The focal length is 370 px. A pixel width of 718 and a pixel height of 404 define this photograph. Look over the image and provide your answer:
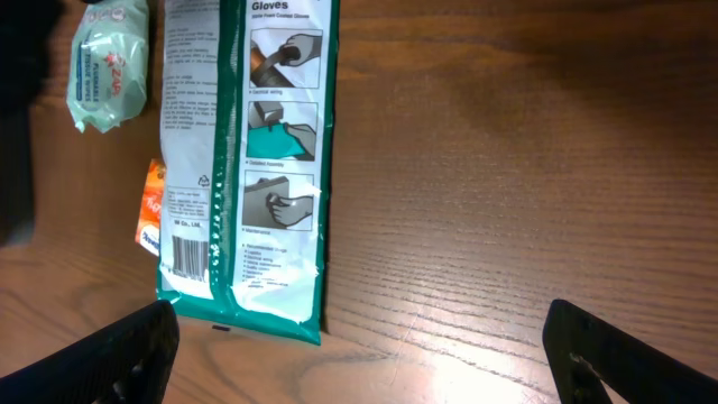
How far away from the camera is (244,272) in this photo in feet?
0.847

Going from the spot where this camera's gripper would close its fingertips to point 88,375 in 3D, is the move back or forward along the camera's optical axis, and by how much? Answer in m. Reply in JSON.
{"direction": "back", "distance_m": 0.030}

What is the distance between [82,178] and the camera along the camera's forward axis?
38.3 cm

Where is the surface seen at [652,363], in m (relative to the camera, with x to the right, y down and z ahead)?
(0.053, 0.029, 0.065)

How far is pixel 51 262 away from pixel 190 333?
0.794ft

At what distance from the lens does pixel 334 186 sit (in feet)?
0.803

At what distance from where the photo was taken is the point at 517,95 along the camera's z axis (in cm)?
19.1

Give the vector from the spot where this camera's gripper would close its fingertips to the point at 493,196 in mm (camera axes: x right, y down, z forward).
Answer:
(76, -37, 106)

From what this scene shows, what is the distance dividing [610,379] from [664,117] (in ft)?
0.494

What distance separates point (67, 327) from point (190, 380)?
20.8cm

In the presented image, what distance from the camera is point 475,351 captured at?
21.1cm

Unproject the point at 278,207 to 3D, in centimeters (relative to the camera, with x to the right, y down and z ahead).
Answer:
(-5.3, 0.5, 24.9)

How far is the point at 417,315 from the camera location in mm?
226

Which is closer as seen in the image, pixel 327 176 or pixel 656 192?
pixel 656 192

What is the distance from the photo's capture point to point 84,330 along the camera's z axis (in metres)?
0.405

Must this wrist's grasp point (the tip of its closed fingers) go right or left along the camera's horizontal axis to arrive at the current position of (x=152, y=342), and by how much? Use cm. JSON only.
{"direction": "left", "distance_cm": 4.7}

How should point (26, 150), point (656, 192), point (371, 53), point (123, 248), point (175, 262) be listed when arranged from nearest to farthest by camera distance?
point (656, 192), point (371, 53), point (175, 262), point (123, 248), point (26, 150)

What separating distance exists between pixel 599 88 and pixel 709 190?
6.5 cm

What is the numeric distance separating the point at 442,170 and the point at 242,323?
0.181 m

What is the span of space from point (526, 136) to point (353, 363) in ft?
0.594

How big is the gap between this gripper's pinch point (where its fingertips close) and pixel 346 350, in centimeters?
17.1

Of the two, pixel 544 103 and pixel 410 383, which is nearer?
pixel 544 103

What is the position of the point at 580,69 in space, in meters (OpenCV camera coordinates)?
(0.111, -0.065, 0.178)

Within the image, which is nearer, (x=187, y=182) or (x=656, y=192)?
(x=656, y=192)

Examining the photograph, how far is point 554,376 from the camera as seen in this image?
90 millimetres

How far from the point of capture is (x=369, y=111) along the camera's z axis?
230 millimetres

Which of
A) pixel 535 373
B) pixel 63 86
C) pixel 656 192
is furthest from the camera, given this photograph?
pixel 63 86
